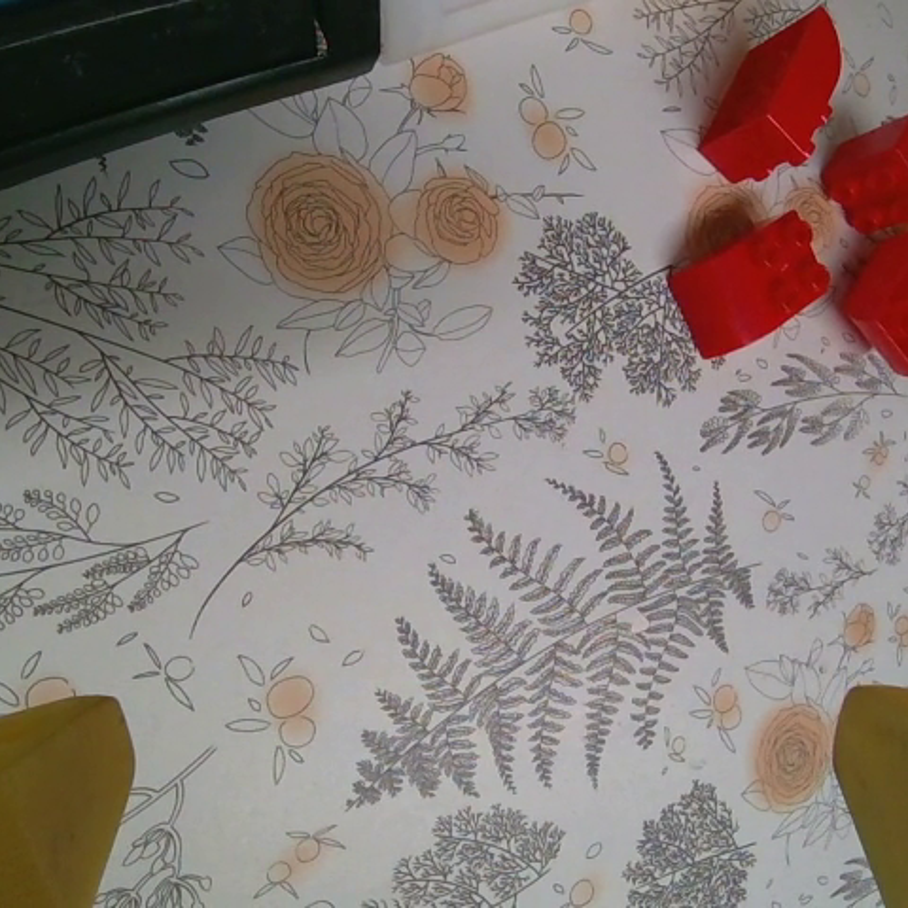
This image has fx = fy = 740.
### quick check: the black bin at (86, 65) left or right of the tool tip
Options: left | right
left

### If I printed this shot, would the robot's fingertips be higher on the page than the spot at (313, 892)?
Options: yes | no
yes

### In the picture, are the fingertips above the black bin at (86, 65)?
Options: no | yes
no

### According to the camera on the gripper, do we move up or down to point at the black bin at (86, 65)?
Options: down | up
up

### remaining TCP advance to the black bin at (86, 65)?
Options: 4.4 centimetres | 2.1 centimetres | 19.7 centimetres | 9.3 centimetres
9.3 centimetres

